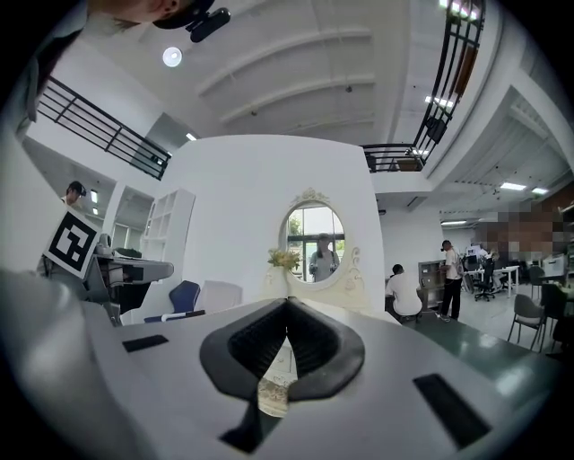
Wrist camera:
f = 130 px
Which is the more distant of the point at (x=357, y=250) and the point at (x=255, y=204)?
point at (x=255, y=204)

Range to the point at (x=176, y=209)? Give it in centimetres. Just the number.
135.4

Straight-line distance, the point at (x=176, y=209) to the point at (x=219, y=245)? Give it in centimetres. Just the number.
80.2

For this image, determine the depth of the point at (x=197, y=223). Give it in centimetres. Just the number.
142.0

How far off is the point at (x=357, y=250) from the point at (x=225, y=252)? Give it in centimetres. Just the number.
105.2

What depth does the camera see the point at (x=225, y=252) at? Give it in centimetres. Just the number.
115.2

Find the distance between the point at (x=219, y=245) and the camera. Give it in centimetres. Just the number.
120.3

